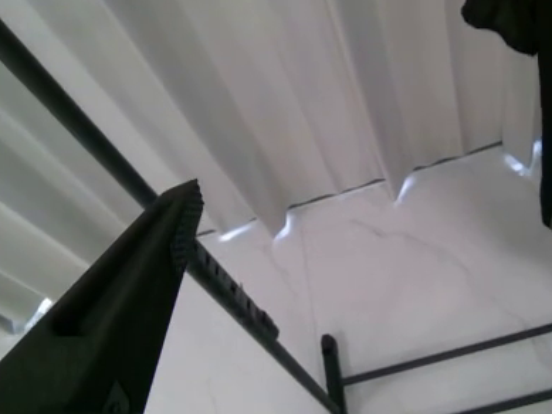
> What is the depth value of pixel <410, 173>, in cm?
About 143.9 cm from the camera.
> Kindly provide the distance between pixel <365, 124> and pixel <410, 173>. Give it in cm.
Looks like 27.9 cm.
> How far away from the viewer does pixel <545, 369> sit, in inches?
About 38.4 in from the camera.
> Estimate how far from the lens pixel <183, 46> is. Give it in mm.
It's 1078 mm away.
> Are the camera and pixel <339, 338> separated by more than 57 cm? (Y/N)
Y
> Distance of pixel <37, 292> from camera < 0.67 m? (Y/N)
N
